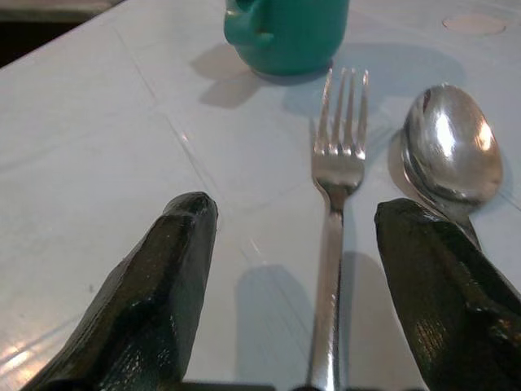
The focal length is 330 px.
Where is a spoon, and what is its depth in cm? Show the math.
Pixel: (453, 155)
Opposite edges: (419, 195), (494, 136)
Size in the image = sqrt((494 - 419)**2 + (195 - 136)**2) = 95 px
Real size ~ 4.1 cm
Depth = focal length * real size / size in the image = 330 * 4.1 / 95 = 14.2 cm
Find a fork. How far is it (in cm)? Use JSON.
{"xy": [336, 211], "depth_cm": 13.5}
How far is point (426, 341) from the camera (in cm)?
7.3
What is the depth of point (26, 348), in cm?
10.6
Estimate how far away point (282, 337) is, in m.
0.10
